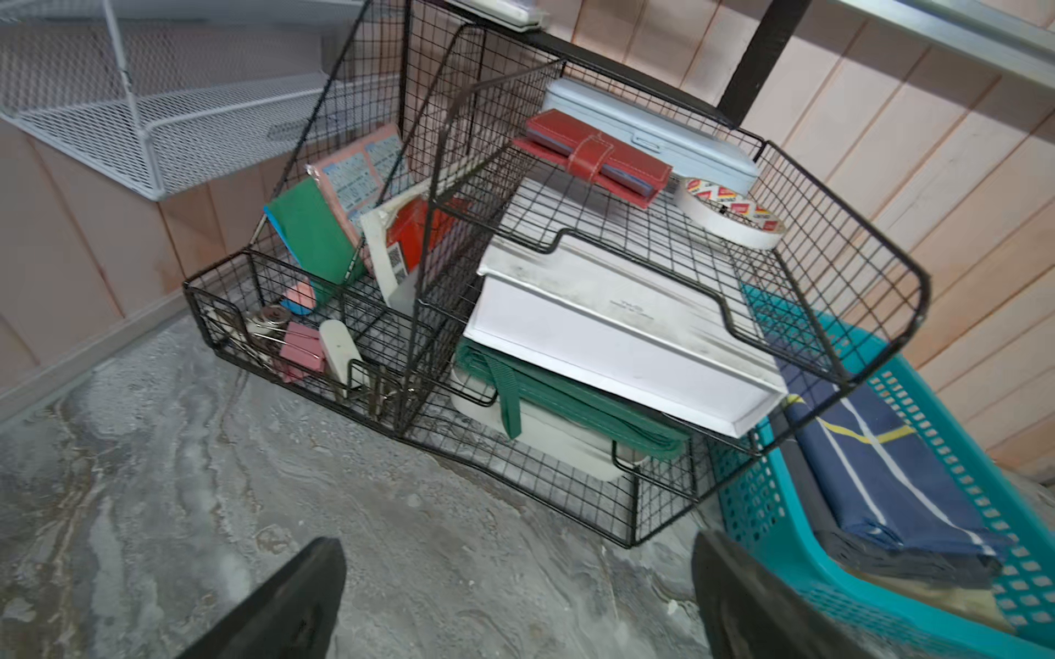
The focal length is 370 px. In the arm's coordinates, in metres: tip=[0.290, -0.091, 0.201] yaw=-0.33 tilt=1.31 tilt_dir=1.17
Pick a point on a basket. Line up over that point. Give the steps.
Basket: at (754, 501)
Spot straight below the gripper: below the picture
Gap right in the picture: about 0.234 m
Gap up in the picture: about 0.099 m
Picture right, in the arm's axes = (cos(yaw), sin(yaw)) = (cos(-0.33), sin(-0.33)) = (0.946, -0.324)
Picture up, in the arm's axes = (-sin(yaw), cos(yaw)) = (0.324, 0.946)
Move = gap right * picture right + gap up * picture up = 0.234 * (0.946, -0.324) + 0.099 * (0.324, 0.946) = (0.253, 0.018) m
Goal = tip + move = (0.290, -0.091) + (0.253, 0.018) = (0.543, -0.073) m
Distance to move = sqrt(0.253^2 + 0.018^2) = 0.254 m
Lined up already (within 0.02 m)? 0.254 >= 0.02, so no
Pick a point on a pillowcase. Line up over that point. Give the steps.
Pillowcase: at (891, 485)
Spot straight below the gripper: below the picture
Gap right in the picture: about 0.341 m
Gap up in the picture: about 0.107 m
Picture right, in the arm's axes = (cos(yaw), sin(yaw)) = (cos(-0.33), sin(-0.33)) = (0.946, -0.324)
Picture up, in the arm's axes = (-sin(yaw), cos(yaw)) = (0.324, 0.946)
Move = gap right * picture right + gap up * picture up = 0.341 * (0.946, -0.324) + 0.107 * (0.324, 0.946) = (0.357, -0.009) m
Goal = tip + move = (0.290, -0.091) + (0.357, -0.009) = (0.647, -0.100) m
Distance to move = sqrt(0.357^2 + (-0.009)^2) = 0.357 m
Lined up already (within 0.02 m)? 0.357 >= 0.02, so no
